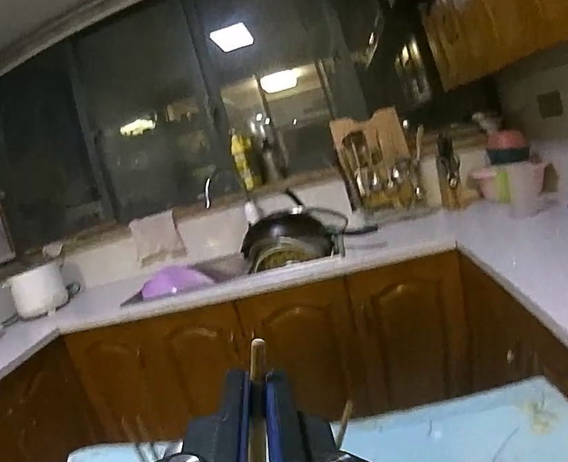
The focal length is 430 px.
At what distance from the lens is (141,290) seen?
4.837 feet

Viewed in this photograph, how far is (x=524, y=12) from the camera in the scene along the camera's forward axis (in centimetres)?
79.7

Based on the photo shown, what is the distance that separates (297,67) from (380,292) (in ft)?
3.689

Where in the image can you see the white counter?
(554, 266)

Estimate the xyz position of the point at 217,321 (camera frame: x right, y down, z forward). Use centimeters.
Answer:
(-20.0, 27.1, 124.6)

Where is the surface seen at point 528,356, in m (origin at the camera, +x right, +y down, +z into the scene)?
(0.476, 0.228, 0.694)

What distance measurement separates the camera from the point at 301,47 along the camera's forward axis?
179.4cm

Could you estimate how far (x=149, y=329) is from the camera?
4.206ft

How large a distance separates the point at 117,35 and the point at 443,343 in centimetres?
194.8

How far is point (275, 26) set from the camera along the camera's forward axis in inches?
70.36

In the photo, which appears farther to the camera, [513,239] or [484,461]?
[513,239]

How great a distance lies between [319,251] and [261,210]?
41.0 cm

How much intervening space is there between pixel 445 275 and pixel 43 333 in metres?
1.333

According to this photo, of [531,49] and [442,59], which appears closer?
[531,49]

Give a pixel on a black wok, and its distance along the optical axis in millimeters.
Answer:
[294,231], 1288 millimeters

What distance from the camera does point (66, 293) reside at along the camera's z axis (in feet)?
5.410

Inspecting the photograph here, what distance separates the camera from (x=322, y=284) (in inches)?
46.92

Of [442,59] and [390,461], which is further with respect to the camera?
[442,59]

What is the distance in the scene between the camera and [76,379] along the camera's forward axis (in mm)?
1354
